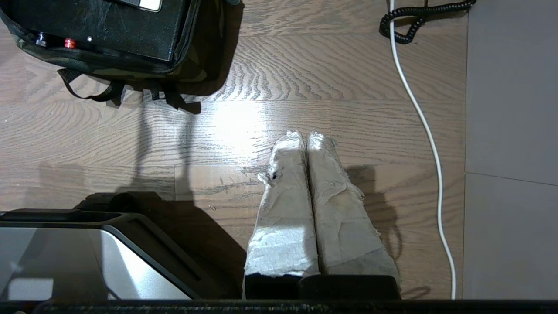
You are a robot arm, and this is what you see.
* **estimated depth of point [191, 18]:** 41 cm.
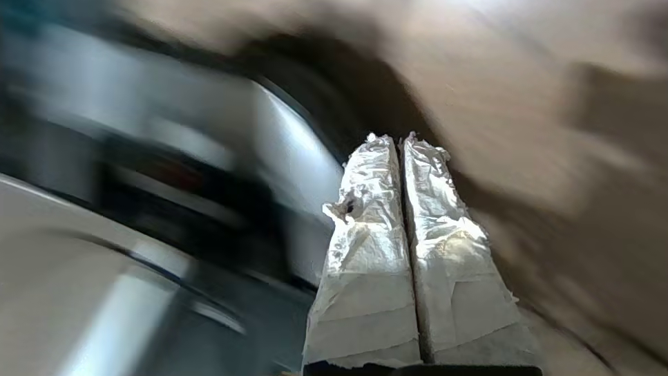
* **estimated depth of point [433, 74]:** 57 cm.
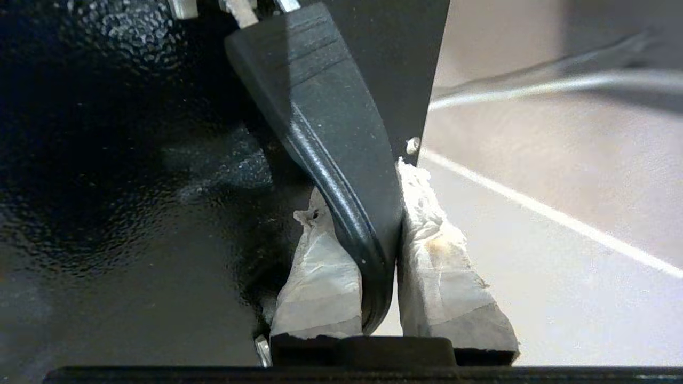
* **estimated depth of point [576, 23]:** 21 cm.
